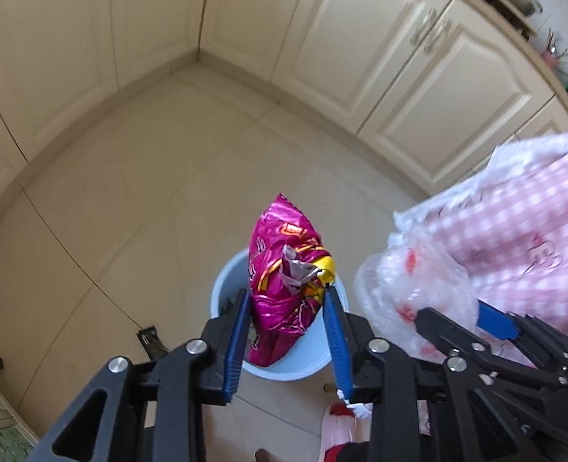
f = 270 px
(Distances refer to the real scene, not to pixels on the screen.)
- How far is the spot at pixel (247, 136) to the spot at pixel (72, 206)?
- Roughly 65.1 centimetres in a straight line.
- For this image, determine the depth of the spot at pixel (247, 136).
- Close to 90.1 centimetres.
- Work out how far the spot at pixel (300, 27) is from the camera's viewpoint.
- Looks like 69.6 centimetres.
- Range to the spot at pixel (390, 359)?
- That's 7.0 centimetres.
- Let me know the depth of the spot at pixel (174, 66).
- The camera is 92.0 centimetres from the spot at pixel (174, 66).
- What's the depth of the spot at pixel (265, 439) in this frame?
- Its depth is about 53.5 centimetres.
